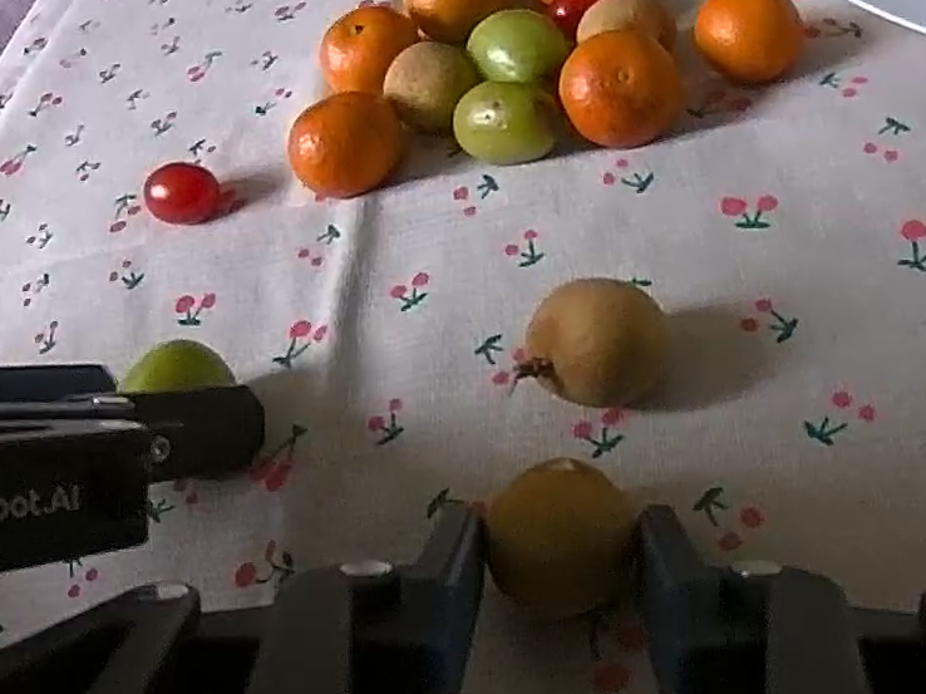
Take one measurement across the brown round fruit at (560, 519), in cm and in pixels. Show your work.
True size: about 2.5 cm
Edges: (553, 458), (573, 617)
Size in the image = sqrt((573 - 553)^2 + (617 - 458)^2) = 160 px
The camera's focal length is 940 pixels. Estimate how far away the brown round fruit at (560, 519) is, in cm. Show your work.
Depth = focal length * true size / size in the image = 940 * 2.5 / 160 = 14.7 cm
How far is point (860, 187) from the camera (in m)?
0.217
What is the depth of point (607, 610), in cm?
16.4
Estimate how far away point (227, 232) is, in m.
0.264
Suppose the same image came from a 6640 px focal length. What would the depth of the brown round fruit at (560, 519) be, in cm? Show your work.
Depth = focal length * true size / size in the image = 6640 * 2.5 / 160 = 103.8 cm
